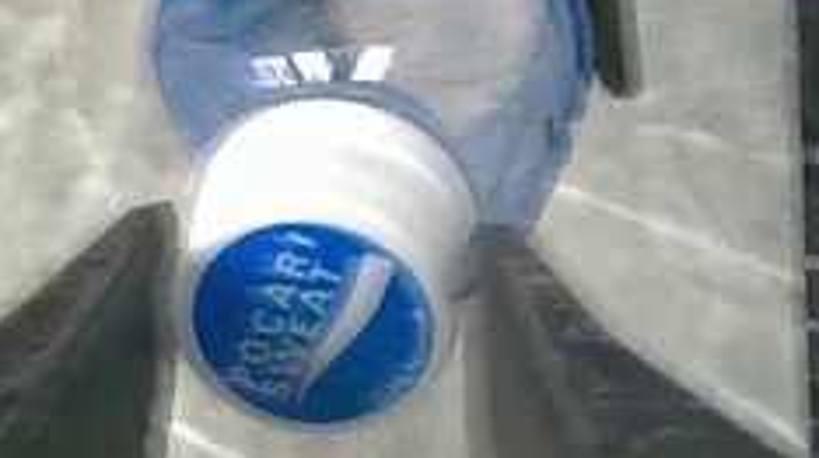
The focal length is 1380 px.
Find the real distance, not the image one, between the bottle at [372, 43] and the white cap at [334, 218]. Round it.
I get 0.04 metres.

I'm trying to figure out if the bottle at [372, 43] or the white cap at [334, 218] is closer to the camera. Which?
It looks like the white cap is nearer.

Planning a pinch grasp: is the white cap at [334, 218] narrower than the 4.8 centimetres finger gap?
Yes

